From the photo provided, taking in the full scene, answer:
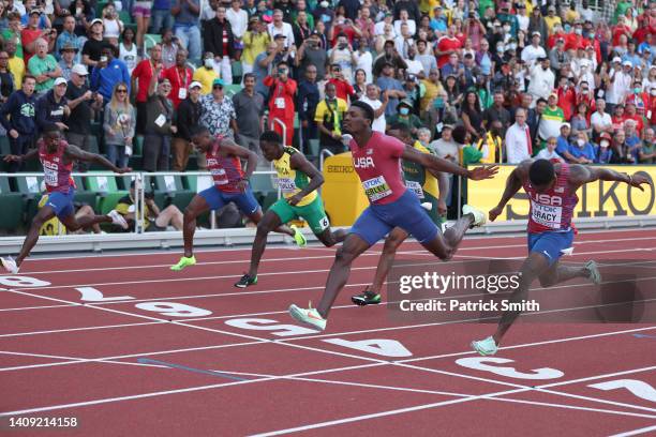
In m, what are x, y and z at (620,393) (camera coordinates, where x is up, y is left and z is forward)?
(-1.27, -2.12, 8.18)

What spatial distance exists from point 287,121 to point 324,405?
1370cm

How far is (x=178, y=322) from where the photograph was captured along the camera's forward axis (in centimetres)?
1108

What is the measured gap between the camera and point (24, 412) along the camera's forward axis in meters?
7.15

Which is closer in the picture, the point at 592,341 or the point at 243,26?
the point at 592,341

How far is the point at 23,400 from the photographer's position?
7539 mm

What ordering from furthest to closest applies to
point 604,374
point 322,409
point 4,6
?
point 4,6 → point 604,374 → point 322,409

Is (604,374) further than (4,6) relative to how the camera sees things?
No

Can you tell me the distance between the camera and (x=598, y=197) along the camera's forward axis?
24.9 metres

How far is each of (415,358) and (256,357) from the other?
133 cm

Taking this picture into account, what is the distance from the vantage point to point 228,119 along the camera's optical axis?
19.6 meters

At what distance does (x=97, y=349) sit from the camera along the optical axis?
376 inches

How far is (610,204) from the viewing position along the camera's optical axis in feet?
82.5

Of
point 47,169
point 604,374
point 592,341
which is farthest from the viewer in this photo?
point 47,169

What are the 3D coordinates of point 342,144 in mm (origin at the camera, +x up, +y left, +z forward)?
(1418, -275, 21453)

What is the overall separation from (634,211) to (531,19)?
606 cm

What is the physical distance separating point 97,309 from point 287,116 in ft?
31.6

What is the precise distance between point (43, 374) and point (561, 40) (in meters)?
21.5

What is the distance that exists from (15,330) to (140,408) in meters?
3.46

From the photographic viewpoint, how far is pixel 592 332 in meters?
11.0

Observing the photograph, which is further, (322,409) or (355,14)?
(355,14)

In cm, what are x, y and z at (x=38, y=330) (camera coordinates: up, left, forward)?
(-104, 270, 1049)

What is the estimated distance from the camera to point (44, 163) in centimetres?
1477
